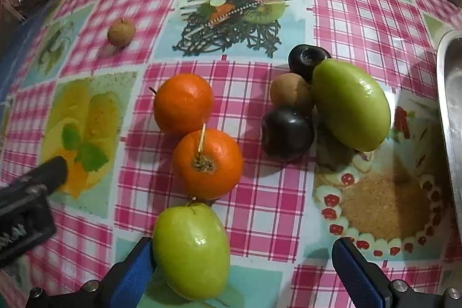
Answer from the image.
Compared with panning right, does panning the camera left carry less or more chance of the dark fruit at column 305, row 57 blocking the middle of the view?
less
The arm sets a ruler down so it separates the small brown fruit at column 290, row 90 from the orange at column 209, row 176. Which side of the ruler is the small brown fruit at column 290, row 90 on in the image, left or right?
right
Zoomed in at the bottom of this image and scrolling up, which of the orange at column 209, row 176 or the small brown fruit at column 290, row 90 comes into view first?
the orange
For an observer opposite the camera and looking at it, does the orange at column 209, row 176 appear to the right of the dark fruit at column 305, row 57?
yes
